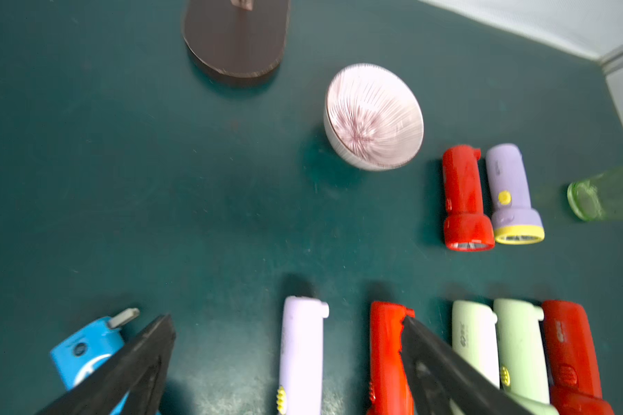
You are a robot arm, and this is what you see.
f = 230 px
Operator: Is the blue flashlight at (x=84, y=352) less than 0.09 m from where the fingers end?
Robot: Nope
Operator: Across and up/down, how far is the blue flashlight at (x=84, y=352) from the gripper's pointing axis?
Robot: 0.142 m left, then 0.075 m down
